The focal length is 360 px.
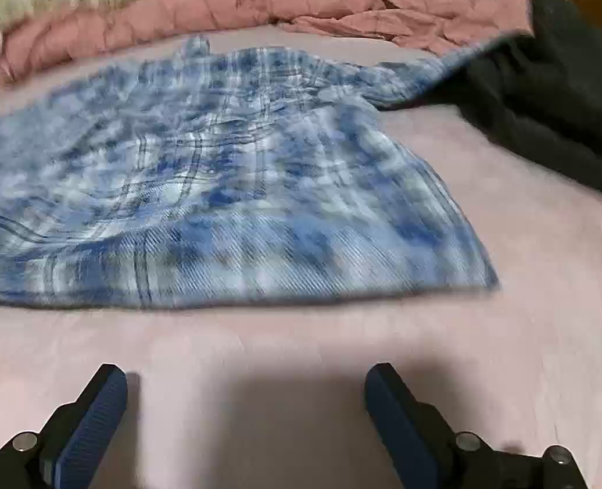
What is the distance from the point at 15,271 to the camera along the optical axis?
13.4 centimetres

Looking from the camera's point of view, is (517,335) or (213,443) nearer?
(213,443)

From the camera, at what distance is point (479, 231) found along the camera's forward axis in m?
0.181

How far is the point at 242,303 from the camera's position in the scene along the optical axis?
0.139 metres

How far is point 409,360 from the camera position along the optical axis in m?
0.121

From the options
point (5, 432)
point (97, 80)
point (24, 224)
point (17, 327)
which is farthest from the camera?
point (97, 80)

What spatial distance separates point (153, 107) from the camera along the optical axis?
35.7 cm

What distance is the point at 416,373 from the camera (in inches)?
4.57

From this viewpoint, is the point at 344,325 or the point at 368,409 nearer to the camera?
the point at 368,409

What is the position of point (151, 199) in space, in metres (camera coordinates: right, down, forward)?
(-0.087, -0.028, 0.197)

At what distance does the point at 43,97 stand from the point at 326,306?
65.1 cm

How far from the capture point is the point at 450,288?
148mm

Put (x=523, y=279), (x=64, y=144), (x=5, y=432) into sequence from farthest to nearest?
(x=64, y=144)
(x=523, y=279)
(x=5, y=432)

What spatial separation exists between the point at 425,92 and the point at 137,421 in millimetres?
385

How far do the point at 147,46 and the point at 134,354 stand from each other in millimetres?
953

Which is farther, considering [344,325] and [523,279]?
[523,279]

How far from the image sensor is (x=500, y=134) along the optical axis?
26.5cm

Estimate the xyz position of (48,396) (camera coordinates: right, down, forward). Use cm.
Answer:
(-9.2, 5.6, 9.9)

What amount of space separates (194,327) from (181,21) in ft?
3.269

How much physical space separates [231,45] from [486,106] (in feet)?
1.880

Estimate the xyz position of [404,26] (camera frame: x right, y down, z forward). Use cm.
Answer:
(24.2, -47.3, 65.3)

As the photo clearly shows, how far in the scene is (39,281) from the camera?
0.437 ft

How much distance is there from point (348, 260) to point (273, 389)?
0.197ft
